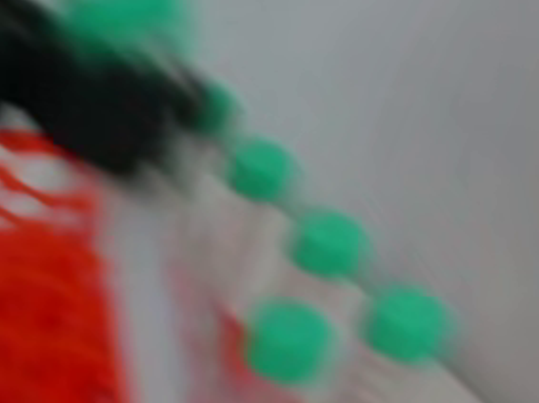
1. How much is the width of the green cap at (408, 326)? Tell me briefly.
About 22 mm.
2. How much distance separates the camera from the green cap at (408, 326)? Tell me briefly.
Depth: 284 mm.
